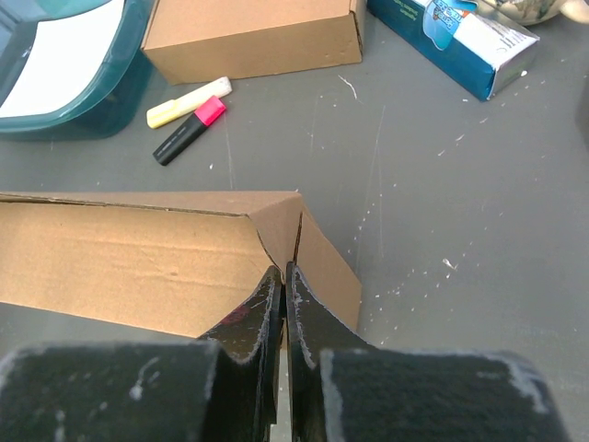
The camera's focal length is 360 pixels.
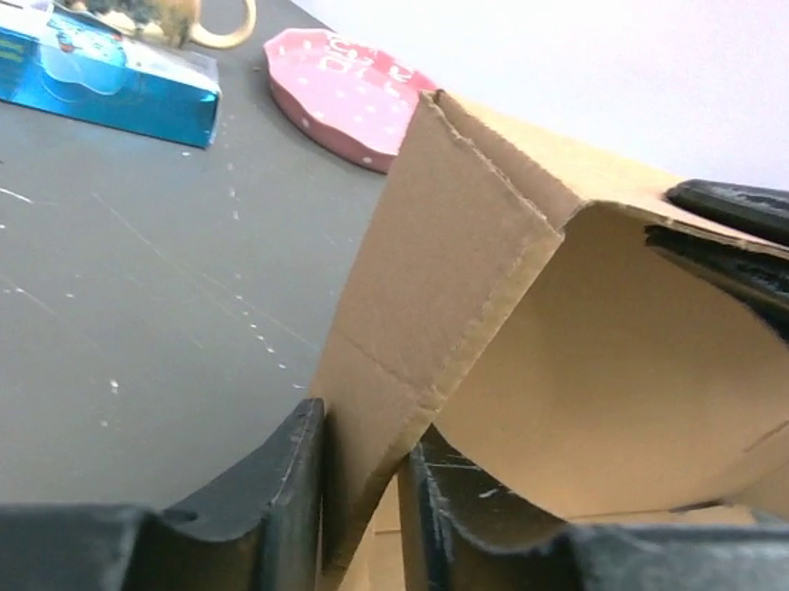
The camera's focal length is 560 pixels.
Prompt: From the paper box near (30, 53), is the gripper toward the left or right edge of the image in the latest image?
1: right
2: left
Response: 1

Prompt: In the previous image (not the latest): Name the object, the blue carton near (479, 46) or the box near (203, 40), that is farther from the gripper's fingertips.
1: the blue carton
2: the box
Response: 2

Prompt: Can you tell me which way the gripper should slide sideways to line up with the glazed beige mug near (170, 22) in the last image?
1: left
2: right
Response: 1

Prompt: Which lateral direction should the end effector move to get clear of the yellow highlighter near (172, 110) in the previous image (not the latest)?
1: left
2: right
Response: 2

